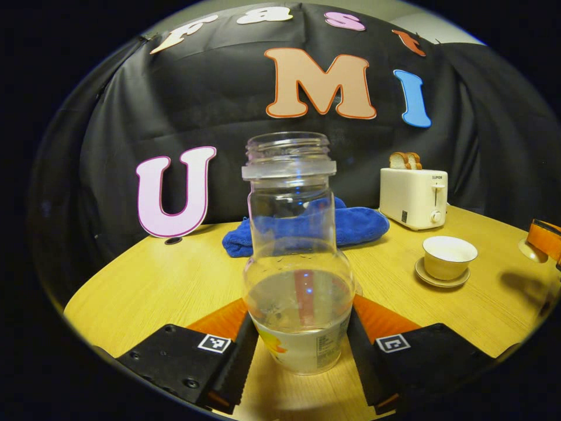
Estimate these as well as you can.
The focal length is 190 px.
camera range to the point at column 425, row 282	167 millimeters
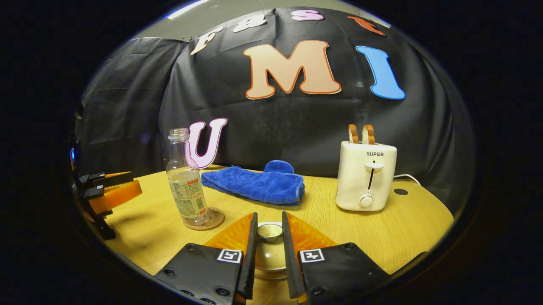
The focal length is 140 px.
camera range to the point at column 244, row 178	427 millimeters
